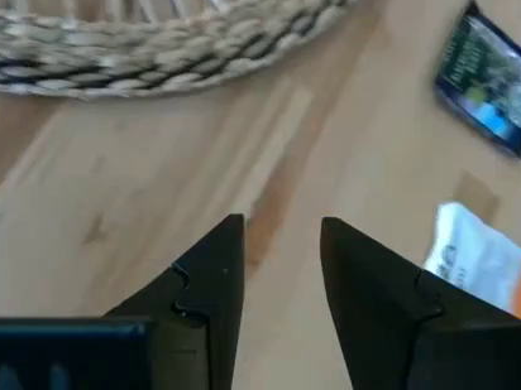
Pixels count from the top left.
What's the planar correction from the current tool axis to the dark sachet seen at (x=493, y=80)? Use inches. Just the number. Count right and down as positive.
(5.0, -0.9)
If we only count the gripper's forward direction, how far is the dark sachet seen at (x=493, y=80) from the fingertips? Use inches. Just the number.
5.5
